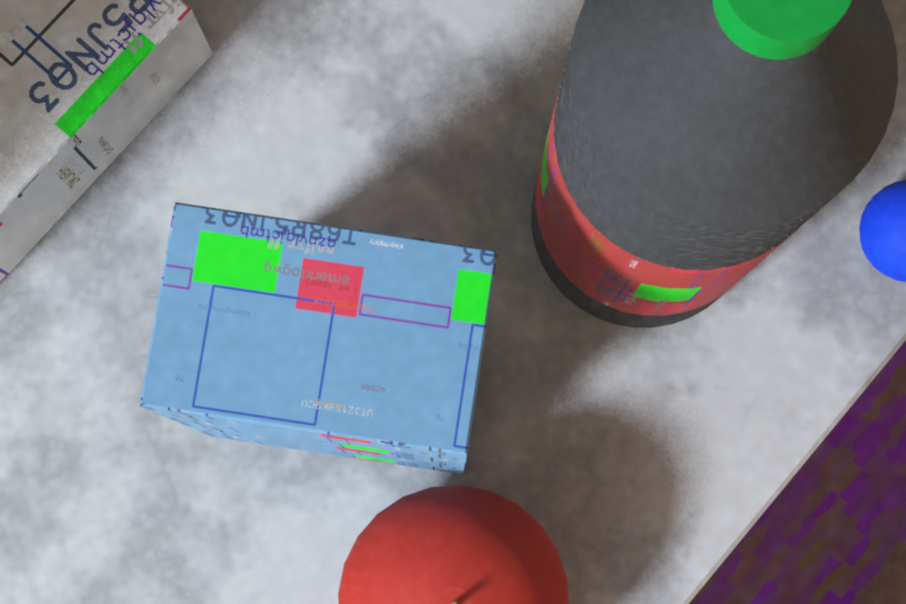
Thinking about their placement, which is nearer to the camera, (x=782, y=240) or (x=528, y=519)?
(x=782, y=240)

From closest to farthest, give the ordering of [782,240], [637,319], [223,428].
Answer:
[782,240] < [223,428] < [637,319]

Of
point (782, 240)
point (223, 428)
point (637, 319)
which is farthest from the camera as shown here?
point (637, 319)

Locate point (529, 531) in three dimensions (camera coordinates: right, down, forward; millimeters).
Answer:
(27, 81, 643)

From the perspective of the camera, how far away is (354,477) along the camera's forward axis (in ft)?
2.307

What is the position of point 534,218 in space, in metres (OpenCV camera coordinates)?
(0.031, -0.032, 0.690)

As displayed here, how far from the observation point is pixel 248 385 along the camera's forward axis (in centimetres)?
53.9

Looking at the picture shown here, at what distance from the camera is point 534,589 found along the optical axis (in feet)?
2.067

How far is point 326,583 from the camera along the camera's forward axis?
69.8 centimetres

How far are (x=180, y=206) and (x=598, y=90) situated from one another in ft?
0.466

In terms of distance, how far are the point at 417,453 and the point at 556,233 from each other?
10.4 centimetres

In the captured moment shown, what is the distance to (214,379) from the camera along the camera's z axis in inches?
21.22

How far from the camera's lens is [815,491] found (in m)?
1.545

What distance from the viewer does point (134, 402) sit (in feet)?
2.318

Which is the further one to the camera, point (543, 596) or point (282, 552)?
point (282, 552)

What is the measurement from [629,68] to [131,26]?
0.855 ft

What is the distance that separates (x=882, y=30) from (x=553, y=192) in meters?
0.149

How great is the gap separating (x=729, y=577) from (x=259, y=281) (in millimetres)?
1062

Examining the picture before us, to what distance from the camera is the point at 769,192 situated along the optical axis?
1.539ft

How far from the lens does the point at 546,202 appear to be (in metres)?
0.624

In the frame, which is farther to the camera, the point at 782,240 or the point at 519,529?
the point at 519,529

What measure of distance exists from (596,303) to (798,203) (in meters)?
0.207

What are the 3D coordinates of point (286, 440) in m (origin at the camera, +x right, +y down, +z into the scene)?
(-0.058, 0.048, 0.629)
